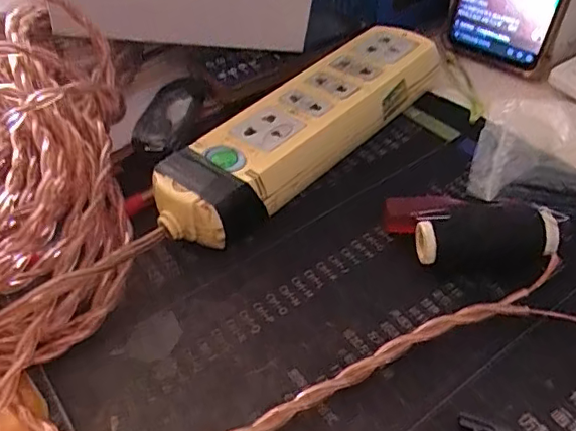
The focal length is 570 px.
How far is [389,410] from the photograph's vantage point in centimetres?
23.0

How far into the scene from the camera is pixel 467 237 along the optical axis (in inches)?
10.60

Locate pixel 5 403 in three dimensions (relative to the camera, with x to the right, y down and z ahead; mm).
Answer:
(-119, 79, 238)

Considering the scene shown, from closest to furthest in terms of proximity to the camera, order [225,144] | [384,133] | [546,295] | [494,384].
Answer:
[494,384], [546,295], [225,144], [384,133]

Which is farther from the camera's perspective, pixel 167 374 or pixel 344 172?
pixel 344 172

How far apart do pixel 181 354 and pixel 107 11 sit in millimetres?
256

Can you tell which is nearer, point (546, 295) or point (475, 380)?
point (475, 380)

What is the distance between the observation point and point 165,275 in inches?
11.47

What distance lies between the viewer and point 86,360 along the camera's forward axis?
0.851ft

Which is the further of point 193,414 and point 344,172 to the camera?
point 344,172

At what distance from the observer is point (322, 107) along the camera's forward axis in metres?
0.333

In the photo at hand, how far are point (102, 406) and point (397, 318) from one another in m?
0.136

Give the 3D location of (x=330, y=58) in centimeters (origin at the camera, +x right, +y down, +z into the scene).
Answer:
(2.8, -10.2, 37.0)

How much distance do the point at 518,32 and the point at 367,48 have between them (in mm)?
107

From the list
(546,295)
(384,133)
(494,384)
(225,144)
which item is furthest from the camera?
(384,133)

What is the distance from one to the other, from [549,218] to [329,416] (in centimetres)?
13.8

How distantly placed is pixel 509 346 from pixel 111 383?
0.574 ft

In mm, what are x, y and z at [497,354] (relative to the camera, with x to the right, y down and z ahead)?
(90, 60, 244)

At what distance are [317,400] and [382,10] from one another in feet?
1.002

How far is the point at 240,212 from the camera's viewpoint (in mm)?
297

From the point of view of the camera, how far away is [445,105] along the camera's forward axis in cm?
39.4

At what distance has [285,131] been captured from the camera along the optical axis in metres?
0.319

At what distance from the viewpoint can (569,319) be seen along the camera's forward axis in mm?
250
